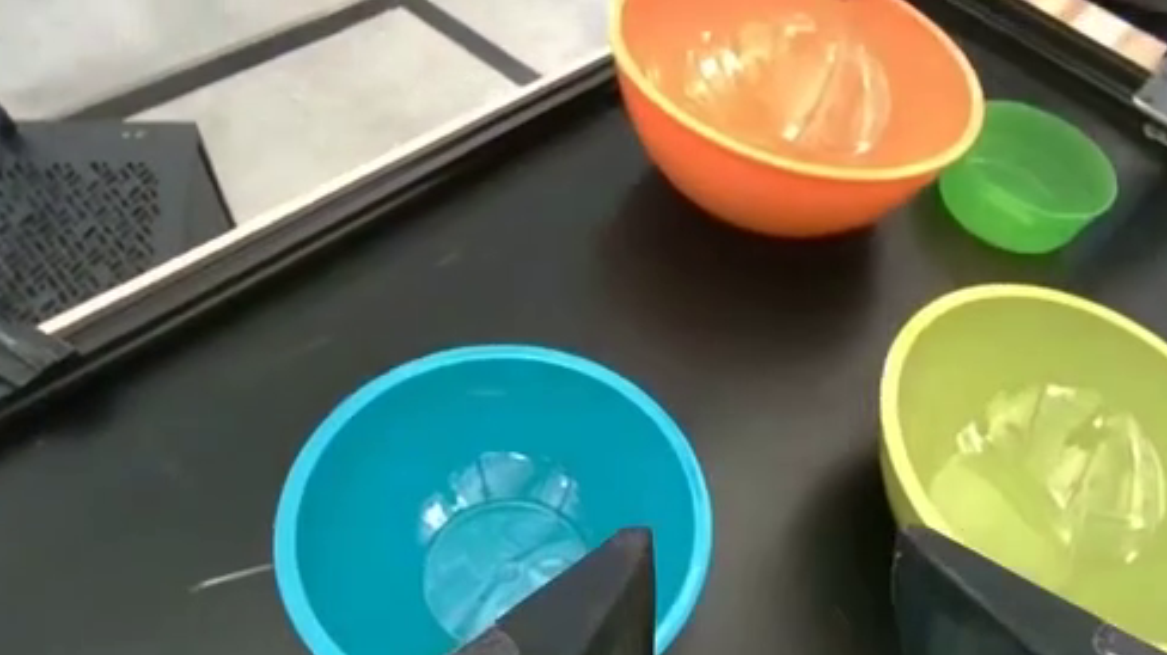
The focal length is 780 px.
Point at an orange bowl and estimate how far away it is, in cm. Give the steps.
Location: (783, 194)
Opposite edges: (630, 114), (981, 114)
Span in pixels = 981 - 630 = 351 px
Physical span ≈ 20.5 cm
Distance from the camera = focal length · physical span / span in pixels = 780 · 20.5 / 351 = 45.6 cm
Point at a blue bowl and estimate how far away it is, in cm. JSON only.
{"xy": [500, 455], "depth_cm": 35.2}
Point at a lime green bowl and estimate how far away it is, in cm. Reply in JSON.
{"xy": [1000, 340], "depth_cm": 40.0}
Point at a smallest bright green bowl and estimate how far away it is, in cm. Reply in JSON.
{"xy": [1022, 168], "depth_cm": 59.1}
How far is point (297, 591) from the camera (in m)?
0.26
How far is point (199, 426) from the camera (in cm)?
36.2
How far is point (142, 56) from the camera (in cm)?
167.8
